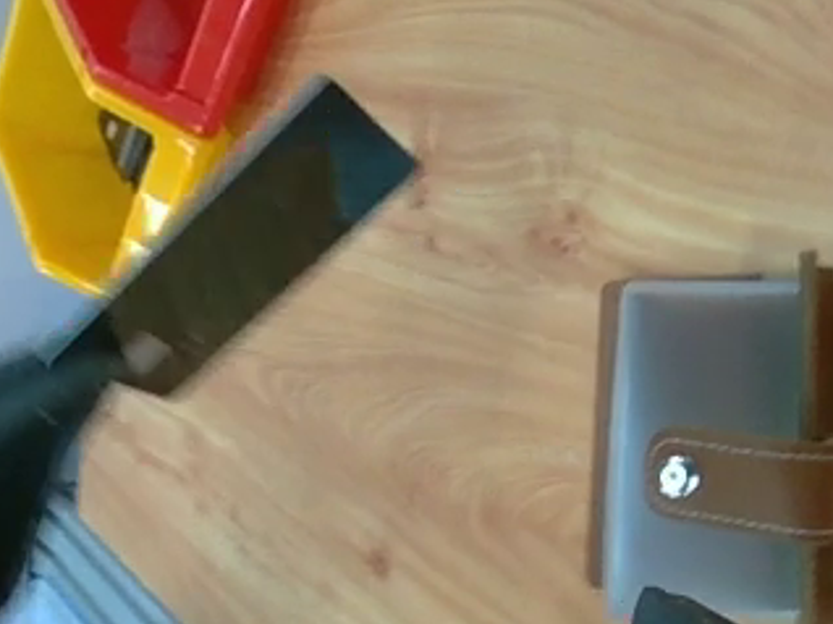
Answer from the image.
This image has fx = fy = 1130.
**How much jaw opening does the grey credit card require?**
3.0 cm

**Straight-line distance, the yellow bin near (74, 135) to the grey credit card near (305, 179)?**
51.0 cm

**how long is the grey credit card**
7.5 cm

